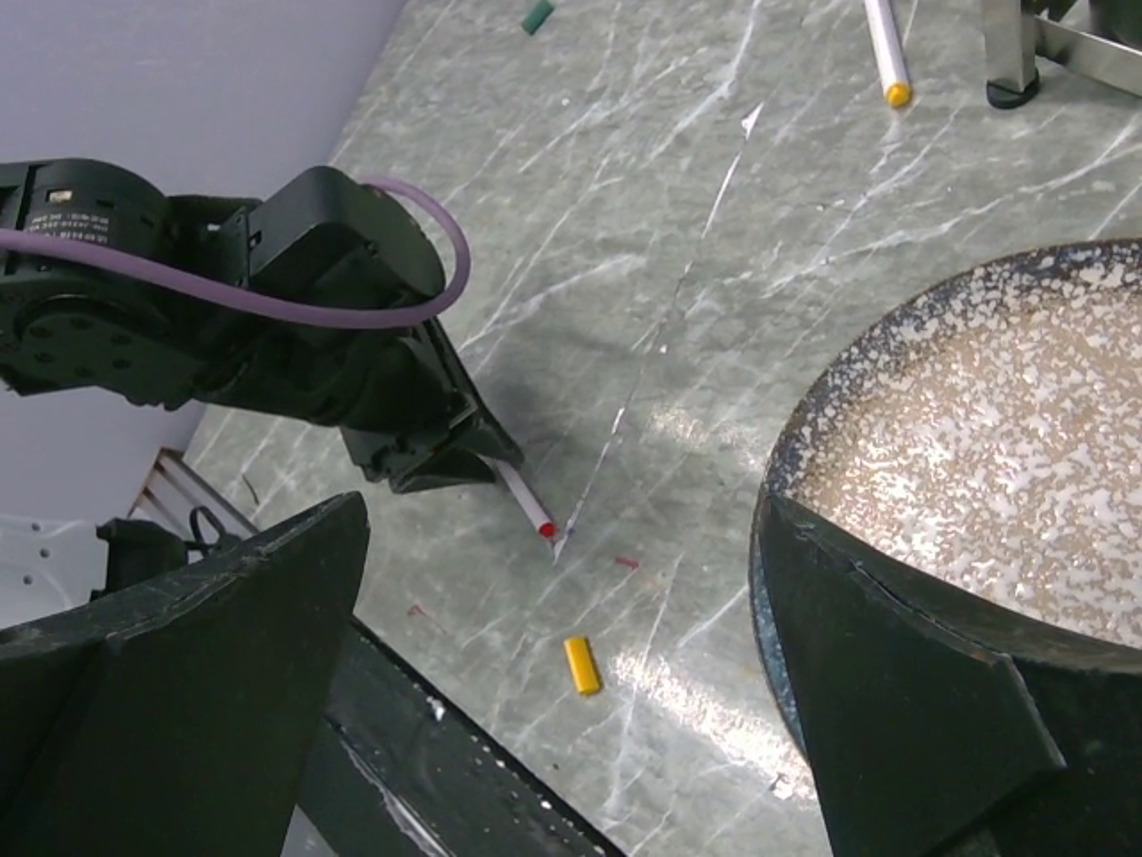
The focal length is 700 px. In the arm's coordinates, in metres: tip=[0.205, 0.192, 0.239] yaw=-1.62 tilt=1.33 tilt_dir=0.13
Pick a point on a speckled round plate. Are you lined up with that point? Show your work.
Speckled round plate: at (969, 436)
Going straight down, the gripper lands at: (860, 623)
Error right in the image ≈ 0.060 m
Error up in the image ≈ 0.076 m
Image right, in the arm's axes = (cos(yaw), sin(yaw)) = (cos(-1.62), sin(-1.62)) = (-0.049, -0.999)
Image up, in the arm's axes = (-sin(yaw), cos(yaw)) = (0.999, -0.049)
Move = error right × image right + error up × image up = 0.060 × (-0.049, -0.999) + 0.076 × (0.999, -0.049) = (0.073, -0.064) m
New position = tip + move = (0.205, 0.192) + (0.073, -0.064) = (0.278, 0.128) m
Length of the move = √(0.073² + (-0.064)²) = 0.097 m
Lined up (within 0.02 m)? 0.097 ≥ 0.02, so no
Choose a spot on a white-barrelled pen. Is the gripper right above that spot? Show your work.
White-barrelled pen: at (882, 45)
Going straight down, the gripper lands at: (860, 623)
Error right in the image ≈ 0.060 m
Error up in the image ≈ 0.317 m
Image right, in the arm's axes = (cos(yaw), sin(yaw)) = (cos(-1.62), sin(-1.62)) = (-0.049, -0.999)
Image up, in the arm's axes = (-sin(yaw), cos(yaw)) = (0.999, -0.049)
Move = error right × image right + error up × image up = 0.060 × (-0.049, -0.999) + 0.317 × (0.999, -0.049) = (0.314, -0.075) m
New position = tip + move = (0.205, 0.192) + (0.314, -0.075) = (0.519, 0.117) m
Length of the move = √(0.314² + (-0.075)²) = 0.323 m
Lined up (within 0.02 m)? 0.323 ≥ 0.02, so no
